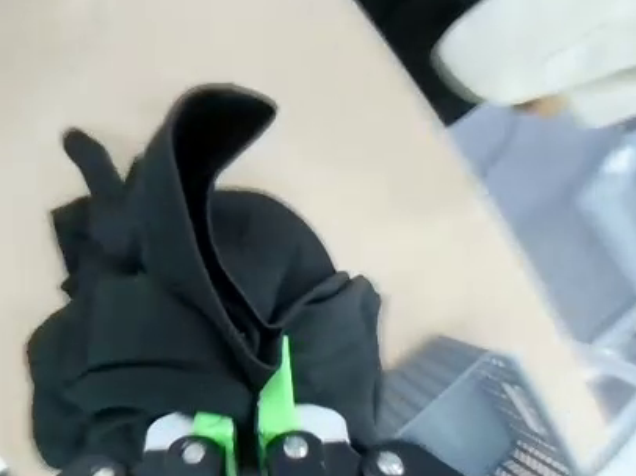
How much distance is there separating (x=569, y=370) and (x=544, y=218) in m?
1.110

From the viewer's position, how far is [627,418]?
1833 millimetres

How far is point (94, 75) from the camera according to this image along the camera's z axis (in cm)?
52.0

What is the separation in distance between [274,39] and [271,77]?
4.0 cm

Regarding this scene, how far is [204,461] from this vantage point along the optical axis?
0.347ft

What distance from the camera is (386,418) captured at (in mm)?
532

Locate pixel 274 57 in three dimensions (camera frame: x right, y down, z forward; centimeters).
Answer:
(-4.1, -18.3, 56.0)

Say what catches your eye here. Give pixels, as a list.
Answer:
- black garment (201, 299)

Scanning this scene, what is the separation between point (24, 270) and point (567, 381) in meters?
0.656

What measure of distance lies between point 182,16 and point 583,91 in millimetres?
447

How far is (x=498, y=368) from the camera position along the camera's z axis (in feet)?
1.800

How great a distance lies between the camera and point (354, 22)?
0.577 metres

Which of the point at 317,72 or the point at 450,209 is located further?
the point at 450,209

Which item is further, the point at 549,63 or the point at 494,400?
the point at 494,400

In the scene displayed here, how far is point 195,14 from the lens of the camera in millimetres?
538

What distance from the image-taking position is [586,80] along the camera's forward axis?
0.578 metres

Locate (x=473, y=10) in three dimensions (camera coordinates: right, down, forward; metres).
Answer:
(0.178, -0.254, 0.594)

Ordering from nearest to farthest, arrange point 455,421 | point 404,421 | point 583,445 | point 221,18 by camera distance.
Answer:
point 404,421 < point 221,18 < point 455,421 < point 583,445
